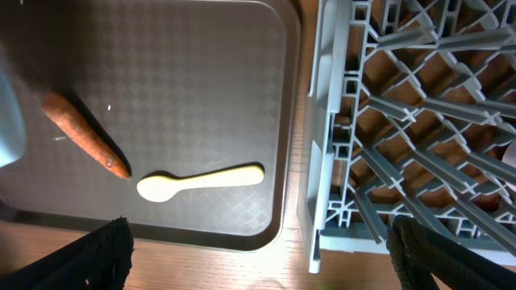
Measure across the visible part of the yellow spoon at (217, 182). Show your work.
Physical size ≈ 15.8 cm
Edges: (138, 191), (263, 177)
Size in the image = √((263 - 138)² + (191 - 177)²) = 126 px
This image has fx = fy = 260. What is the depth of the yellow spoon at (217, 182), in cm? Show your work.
Distance = focal length × physical size / size in the image = 260 × 15.8 / 126 = 32.6 cm
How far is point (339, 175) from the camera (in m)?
0.29
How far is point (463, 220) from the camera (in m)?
0.29
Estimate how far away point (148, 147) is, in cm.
31.3
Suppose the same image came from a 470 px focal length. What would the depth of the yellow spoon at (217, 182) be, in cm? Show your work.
Distance = focal length × physical size / size in the image = 470 × 15.8 / 126 = 58.9 cm
